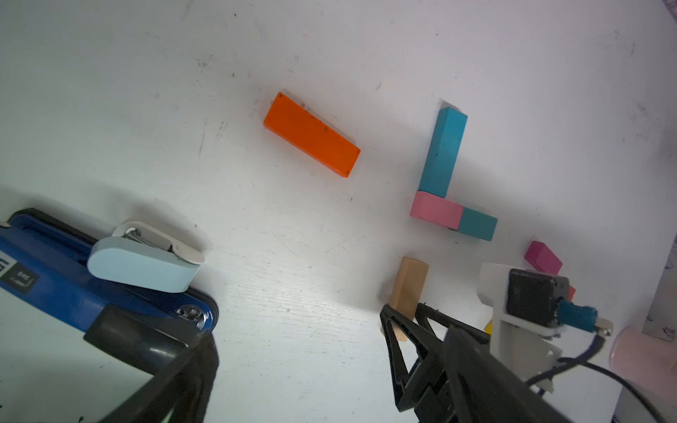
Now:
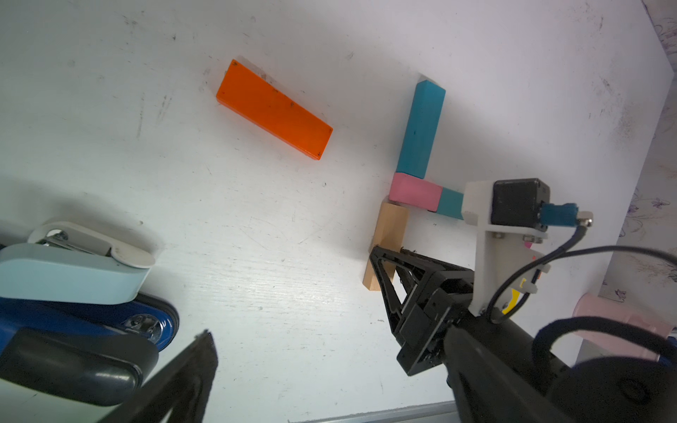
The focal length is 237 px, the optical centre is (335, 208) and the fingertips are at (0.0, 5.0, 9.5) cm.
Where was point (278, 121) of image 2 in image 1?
[313, 143]
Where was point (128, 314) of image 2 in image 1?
[180, 303]
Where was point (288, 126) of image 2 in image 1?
[322, 147]
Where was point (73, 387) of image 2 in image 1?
[141, 357]
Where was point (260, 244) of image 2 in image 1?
[291, 250]
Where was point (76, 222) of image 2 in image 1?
[147, 222]
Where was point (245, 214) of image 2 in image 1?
[280, 223]
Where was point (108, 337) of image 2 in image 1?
[167, 320]
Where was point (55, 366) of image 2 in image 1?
[128, 338]
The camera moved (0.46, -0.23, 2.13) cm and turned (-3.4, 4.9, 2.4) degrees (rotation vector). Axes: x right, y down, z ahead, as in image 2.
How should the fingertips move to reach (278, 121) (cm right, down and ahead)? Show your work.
In image 1: (313, 143)
Lens distortion: small
Corrected for the turn = (313, 143) rotated by (3.4, -4.9, -2.4) degrees = (289, 128)
Disparity in x = 289 - 278 = 11 px
Pixels from centre = 289 - 335 = -46 px
Depth = (focal length * move right - pixels from centre * move ahead) / disparity = (237 * 0.46 - (-46) * 2.13) / 11 = (109.02 - (-97.98)) / 11 = 207 / 11 = 18.8 cm
Right of the camera ~ -4.5 cm
Down from the camera ~ -6.4 cm
From the fingertips = (right, down, depth) - fingertips = (-4.5, -6.4, 18.8) - (0.0, 5.0, 9.5) = (-4.5, -11.4, 9.3) cm
Would closing now pinch that exact spot? no
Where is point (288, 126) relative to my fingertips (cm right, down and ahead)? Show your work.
In image 1: (322, 147)
Lens distortion: small
Corrected for the turn = (322, 147) rotated by (3.4, -4.9, -2.4) degrees = (298, 132)
Disparity in x = 298 - 288 = 10 px
Pixels from centre = 298 - 335 = -37 px
Depth = (focal length * move right - pixels from centre * move ahead) / disparity = (237 * 0.46 - (-37) * 2.13) / 10 = (109.02 - (-78.81)) / 10 = 187.83 / 10 = 18.8 cm
Right of the camera ~ -3.7 cm
Down from the camera ~ -6.1 cm
From the fingertips = (right, down, depth) - fingertips = (-3.7, -6.1, 18.8) - (0.0, 5.0, 9.5) = (-3.7, -11.1, 9.3) cm
Would closing now pinch that exact spot? no
